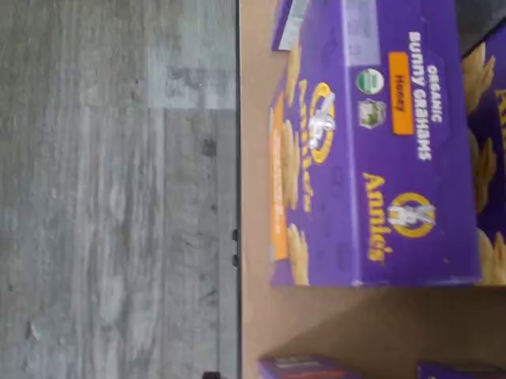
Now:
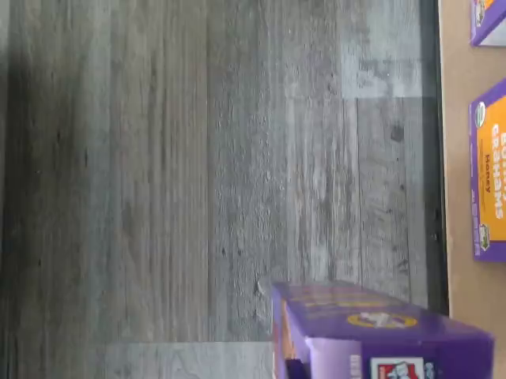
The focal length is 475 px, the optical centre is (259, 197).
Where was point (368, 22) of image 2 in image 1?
[179, 28]
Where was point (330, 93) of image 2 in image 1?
[133, 101]
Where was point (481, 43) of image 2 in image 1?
[280, 48]
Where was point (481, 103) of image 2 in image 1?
[271, 109]
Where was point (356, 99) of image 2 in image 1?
[165, 109]
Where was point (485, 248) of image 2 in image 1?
[274, 270]
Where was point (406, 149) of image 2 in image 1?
[219, 165]
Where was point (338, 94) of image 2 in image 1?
[144, 103]
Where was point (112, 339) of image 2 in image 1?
out of view
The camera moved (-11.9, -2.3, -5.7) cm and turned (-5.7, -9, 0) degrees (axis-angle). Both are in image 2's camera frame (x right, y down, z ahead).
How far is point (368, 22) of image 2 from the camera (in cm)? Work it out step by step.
Match in image 1: (179, 28)
Lens distortion: small
Without the rotation = (179, 28) rotated by (5.7, 9, 0) degrees = (253, -25)
Shift in x = 253 − 368 = -115 px
Pixels from centre = 253 − 259 = -6 px
Depth = (focal length × move right − pixels from centre × move ahead) ÷ shift = (475 × (-11.9) − (-6) × (-5.7)) ÷ (-115) = (-5652.5 − 34.2) ÷ (-115) = -5686.7 ÷ (-115) = 49.4 cm
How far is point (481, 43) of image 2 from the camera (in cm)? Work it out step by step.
Match in image 1: (280, 48)
Lens distortion: small
Without the rotation = (280, 48) rotated by (5.7, 9, 0) degrees = (358, -9)
Shift in x = 358 − 481 = -123 px
Pixels from centre = 358 − 259 = 99 px
Depth = (focal length × move right − pixels from centre × move ahead) ÷ shift = (475 × (-11.9) − 99 × (-5.7)) ÷ (-123) = (-5652.5 − (-564.3)) ÷ (-123) = -5088.2 ÷ (-123) = 41.4 cm
